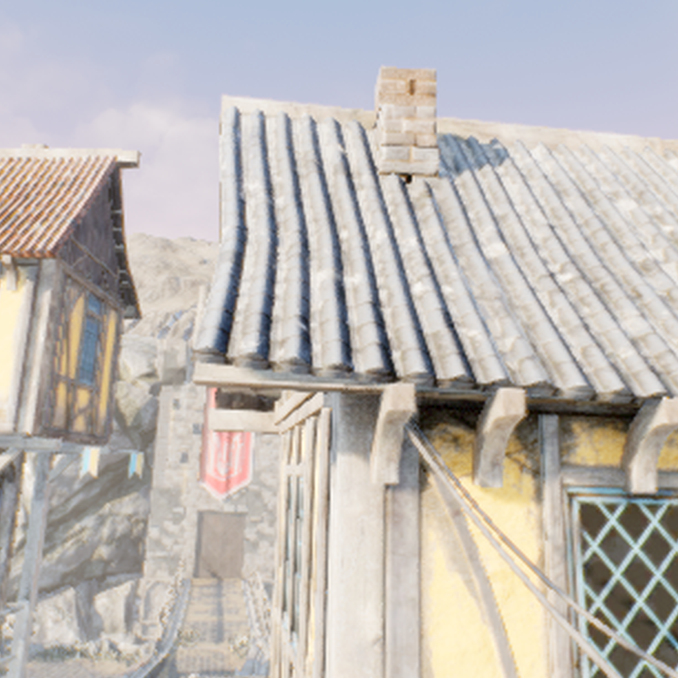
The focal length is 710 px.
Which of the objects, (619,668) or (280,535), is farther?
(280,535)

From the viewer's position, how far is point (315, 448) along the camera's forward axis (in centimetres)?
548

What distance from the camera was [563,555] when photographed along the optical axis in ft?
14.9

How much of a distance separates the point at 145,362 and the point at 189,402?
19.8 feet

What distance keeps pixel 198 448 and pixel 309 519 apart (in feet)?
139

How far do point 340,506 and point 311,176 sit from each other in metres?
2.89

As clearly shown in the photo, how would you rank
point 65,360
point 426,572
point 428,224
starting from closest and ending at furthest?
point 426,572, point 428,224, point 65,360

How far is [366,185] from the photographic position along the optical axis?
6015 mm

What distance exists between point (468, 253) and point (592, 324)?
3.41 ft

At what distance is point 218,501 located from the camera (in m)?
46.1

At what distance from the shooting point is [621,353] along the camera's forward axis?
4.59 m

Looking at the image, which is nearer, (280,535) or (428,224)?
(428,224)

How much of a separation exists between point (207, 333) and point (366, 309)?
1.03m

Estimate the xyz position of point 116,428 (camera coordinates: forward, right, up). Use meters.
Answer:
(46.86, -14.70, -5.70)

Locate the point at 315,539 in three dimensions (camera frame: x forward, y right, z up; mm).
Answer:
(4994, -169, -1346)

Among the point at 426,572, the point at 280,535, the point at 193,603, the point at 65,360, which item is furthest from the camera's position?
the point at 193,603

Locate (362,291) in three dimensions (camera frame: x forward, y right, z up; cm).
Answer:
(464, 14, 33)

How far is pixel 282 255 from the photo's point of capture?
16.4ft

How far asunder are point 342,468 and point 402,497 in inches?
15.7

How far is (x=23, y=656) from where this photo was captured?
555 inches

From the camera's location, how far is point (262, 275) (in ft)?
15.1

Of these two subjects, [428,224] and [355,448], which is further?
[428,224]

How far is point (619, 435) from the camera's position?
15.7 feet
